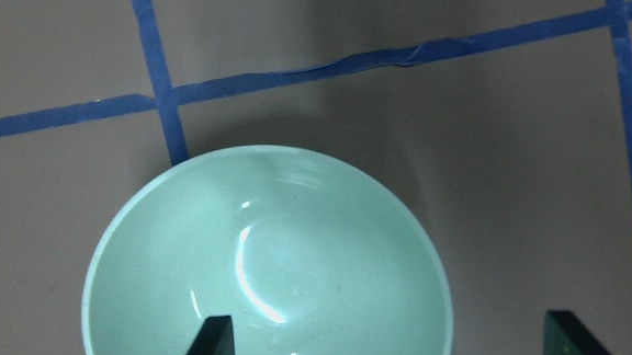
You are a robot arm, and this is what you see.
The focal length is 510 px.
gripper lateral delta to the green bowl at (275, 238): 0.049 meters to the left
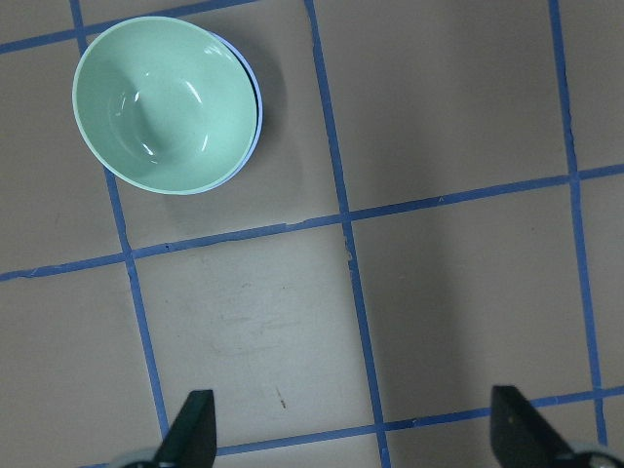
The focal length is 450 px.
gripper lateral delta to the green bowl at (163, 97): 0.169 meters to the left
